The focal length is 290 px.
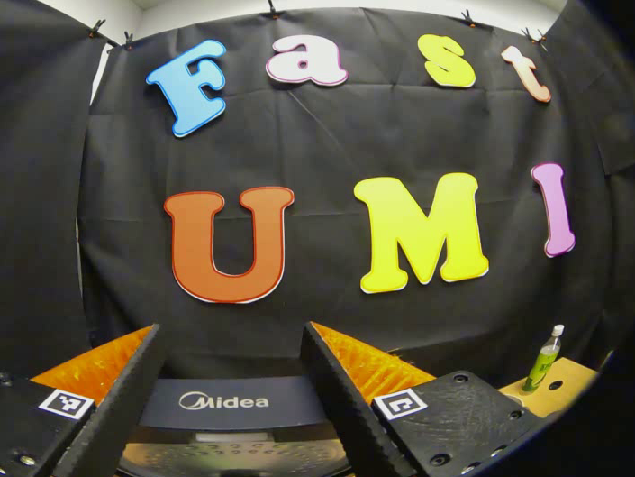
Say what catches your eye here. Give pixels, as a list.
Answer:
- cooker [231, 447]

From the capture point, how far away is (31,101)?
35.9cm

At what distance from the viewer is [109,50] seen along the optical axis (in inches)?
23.46

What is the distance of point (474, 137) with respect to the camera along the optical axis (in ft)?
2.18

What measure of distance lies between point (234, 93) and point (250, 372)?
0.79m

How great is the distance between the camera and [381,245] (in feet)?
2.08

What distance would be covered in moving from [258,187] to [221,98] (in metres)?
0.30

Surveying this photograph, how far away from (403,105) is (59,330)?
108.9 centimetres

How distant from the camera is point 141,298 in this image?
1.855 feet

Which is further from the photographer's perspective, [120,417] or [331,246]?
[331,246]

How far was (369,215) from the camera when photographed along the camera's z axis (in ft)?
2.10

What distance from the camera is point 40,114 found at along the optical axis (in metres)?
0.40

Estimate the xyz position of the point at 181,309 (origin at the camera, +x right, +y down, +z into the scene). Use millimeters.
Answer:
(-296, 191, 580)

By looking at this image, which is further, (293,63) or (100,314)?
(293,63)

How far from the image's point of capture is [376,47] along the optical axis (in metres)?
0.67

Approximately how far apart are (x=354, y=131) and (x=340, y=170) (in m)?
0.13

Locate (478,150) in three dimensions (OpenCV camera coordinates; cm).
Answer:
(45.9, -24.7, 66.3)

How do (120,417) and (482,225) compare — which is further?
(482,225)
